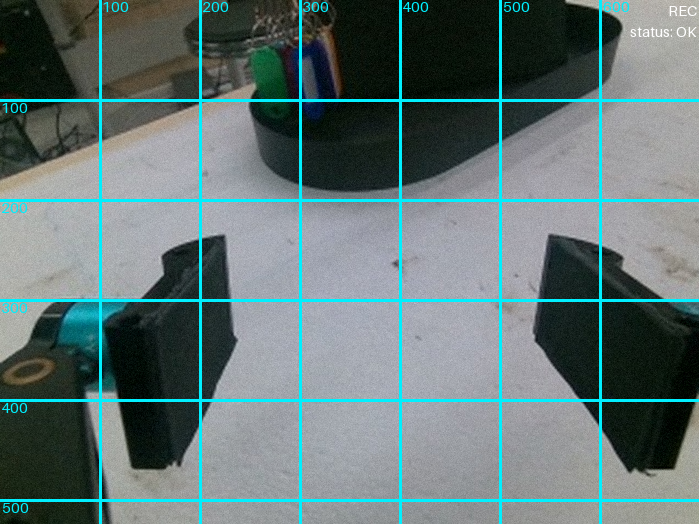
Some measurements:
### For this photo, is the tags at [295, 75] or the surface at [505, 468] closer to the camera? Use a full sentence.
Of the surface at [505, 468] and the tags at [295, 75], the one nearer the lens is the surface at [505, 468].

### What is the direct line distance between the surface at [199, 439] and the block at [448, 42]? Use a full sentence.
In the real scene, the surface at [199, 439] and the block at [448, 42] are separated by 29.9 cm, point to point.

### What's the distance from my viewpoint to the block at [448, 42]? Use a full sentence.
The block at [448, 42] is at a depth of 33.2 cm.

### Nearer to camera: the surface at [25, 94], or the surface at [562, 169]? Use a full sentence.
Of the surface at [25, 94] and the surface at [562, 169], the shallower in depth is the surface at [562, 169].

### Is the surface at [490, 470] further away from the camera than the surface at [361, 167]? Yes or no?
no

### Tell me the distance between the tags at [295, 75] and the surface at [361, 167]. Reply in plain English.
Straight-line distance, the tags at [295, 75] to the surface at [361, 167]: 9.1 cm.

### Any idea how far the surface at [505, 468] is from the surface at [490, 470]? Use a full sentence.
The straight-line distance between the surface at [505, 468] and the surface at [490, 470] is 0.5 cm.

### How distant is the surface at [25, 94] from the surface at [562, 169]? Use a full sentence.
From the surface at [562, 169] to the surface at [25, 94] it is 259.2 cm.

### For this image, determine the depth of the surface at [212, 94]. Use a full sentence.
From the viewpoint of this photo, the surface at [212, 94] is 204.5 cm away.

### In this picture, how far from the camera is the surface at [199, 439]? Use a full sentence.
The distance from the camera to the surface at [199, 439] is 16.4 cm.

